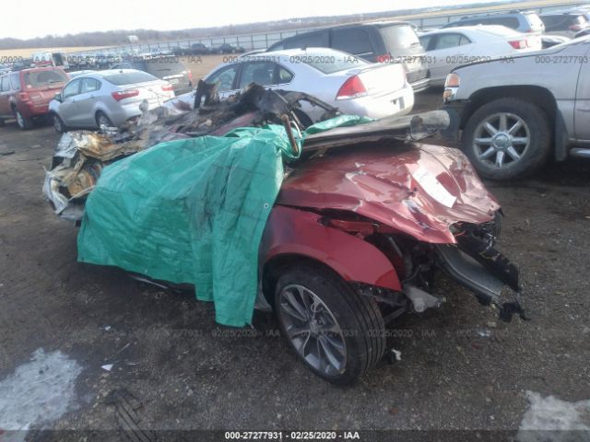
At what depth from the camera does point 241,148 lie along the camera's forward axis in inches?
107

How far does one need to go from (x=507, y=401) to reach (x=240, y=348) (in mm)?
1661

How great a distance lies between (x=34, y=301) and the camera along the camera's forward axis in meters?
3.76

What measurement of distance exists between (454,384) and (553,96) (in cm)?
353

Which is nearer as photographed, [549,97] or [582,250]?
[582,250]

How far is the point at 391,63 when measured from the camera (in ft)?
21.6

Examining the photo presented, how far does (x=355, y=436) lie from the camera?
218 cm

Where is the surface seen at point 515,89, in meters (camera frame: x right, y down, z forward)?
(2.54, -1.51, 4.79)

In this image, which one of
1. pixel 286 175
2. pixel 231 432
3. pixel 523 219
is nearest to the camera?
pixel 231 432

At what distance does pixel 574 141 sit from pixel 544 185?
0.65m

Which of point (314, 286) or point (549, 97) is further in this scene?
point (549, 97)

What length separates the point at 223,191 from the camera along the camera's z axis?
2646 mm

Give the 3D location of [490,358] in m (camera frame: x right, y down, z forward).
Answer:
(1.21, 0.85, 2.56)

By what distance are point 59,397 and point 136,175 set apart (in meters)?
1.61

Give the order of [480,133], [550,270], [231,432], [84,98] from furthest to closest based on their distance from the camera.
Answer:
[84,98] > [480,133] > [550,270] > [231,432]

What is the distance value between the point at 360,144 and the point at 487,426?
1.92 m

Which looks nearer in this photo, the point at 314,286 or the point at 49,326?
the point at 314,286

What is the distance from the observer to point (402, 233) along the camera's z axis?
229cm

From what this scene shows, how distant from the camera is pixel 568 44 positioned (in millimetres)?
4367

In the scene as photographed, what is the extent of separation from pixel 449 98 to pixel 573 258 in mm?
2665

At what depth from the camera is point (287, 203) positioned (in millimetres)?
2461

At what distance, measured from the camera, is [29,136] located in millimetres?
12539

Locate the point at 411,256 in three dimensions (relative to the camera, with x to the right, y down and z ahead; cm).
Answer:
(68, 21, 242)
